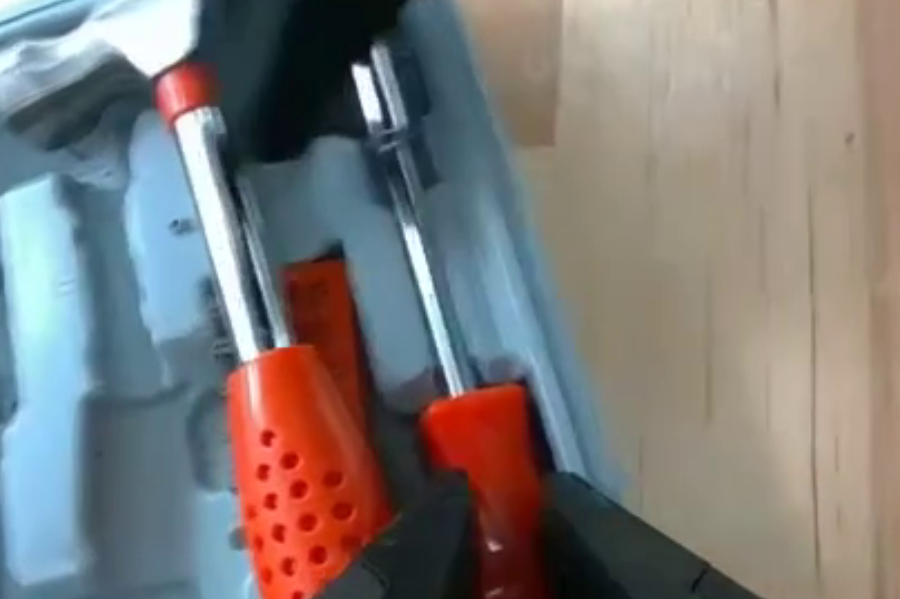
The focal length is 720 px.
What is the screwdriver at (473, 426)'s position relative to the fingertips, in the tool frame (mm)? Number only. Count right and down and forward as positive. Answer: [-5, -14, -1]
